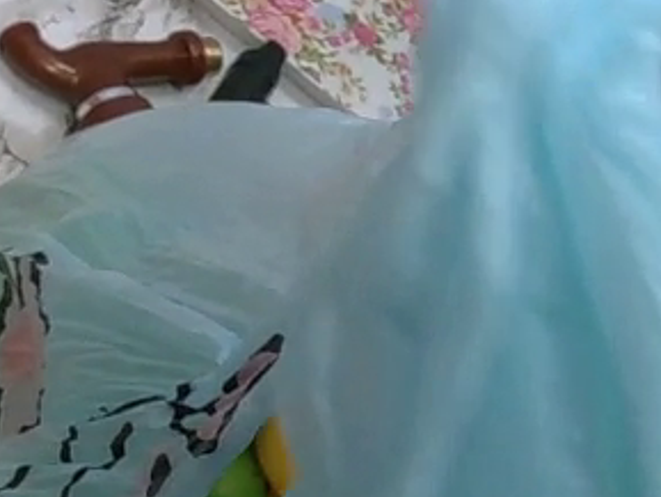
distance camera to the surface at (213, 67): 0.446 m
distance camera to the surface at (51, 40): 0.416 m
distance camera to the surface at (277, 58): 0.467 m
